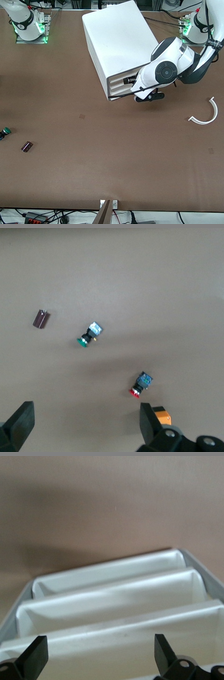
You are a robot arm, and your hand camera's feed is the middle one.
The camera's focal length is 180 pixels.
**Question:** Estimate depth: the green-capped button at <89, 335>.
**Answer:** 529 mm.

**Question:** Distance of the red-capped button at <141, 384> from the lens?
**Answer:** 554 mm.

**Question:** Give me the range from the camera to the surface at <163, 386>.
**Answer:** 589 mm.

